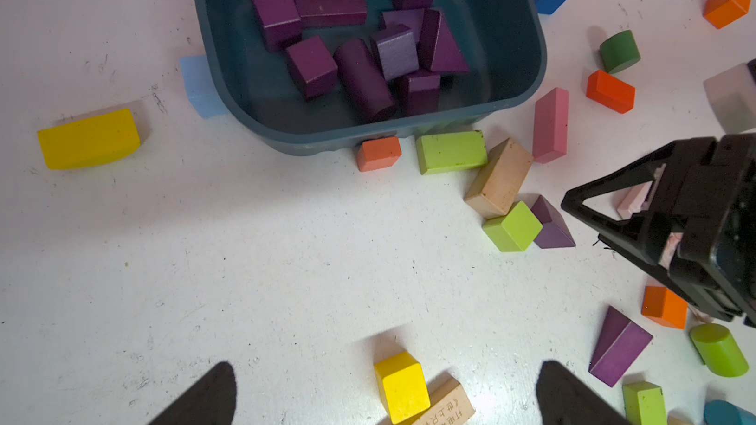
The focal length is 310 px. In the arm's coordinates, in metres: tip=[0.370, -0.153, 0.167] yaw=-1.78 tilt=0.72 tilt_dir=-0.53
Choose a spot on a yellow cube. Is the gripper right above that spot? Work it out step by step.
Yellow cube: at (401, 388)
Going straight down, the gripper lands at: (333, 319)
Gap right in the image ≈ 0.044 m
Gap up in the image ≈ -0.041 m
Image right, in the arm's axes = (cos(yaw), sin(yaw)) = (cos(-1.78), sin(-1.78)) = (-0.208, -0.978)
Image up, in the arm's axes = (-sin(yaw), cos(yaw)) = (0.978, -0.208)
Move = gap right × image right + gap up × image up = 0.044 × (-0.208, -0.978) + (-0.041) × (0.978, -0.208) = (-0.049, -0.035) m
New position = tip + move = (0.370, -0.153) + (-0.049, -0.035) = (0.321, -0.188) m
Distance to move = √((-0.049)² + (-0.035)²) = 0.060 m
Lined up (within 0.02 m)? 0.060 ≥ 0.02, so no
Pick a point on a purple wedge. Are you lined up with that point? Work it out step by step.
Purple wedge: at (619, 350)
Going straight down, the gripper lands at: (333, 319)
Gap right in the image ≈ 0.253 m
Gap up in the image ≈ -0.032 m
Image right, in the arm's axes = (cos(yaw), sin(yaw)) = (cos(-1.78), sin(-1.78)) = (-0.208, -0.978)
Image up, in the arm's axes = (-sin(yaw), cos(yaw)) = (0.978, -0.208)
Move = gap right × image right + gap up × image up = 0.253 × (-0.208, -0.978) + (-0.032) × (0.978, -0.208) = (-0.084, -0.241) m
New position = tip + move = (0.370, -0.153) + (-0.084, -0.241) = (0.286, -0.394) m
Distance to move = √((-0.084)² + (-0.241)²) = 0.255 m
Lined up (within 0.02 m)? 0.255 ≥ 0.02, so no
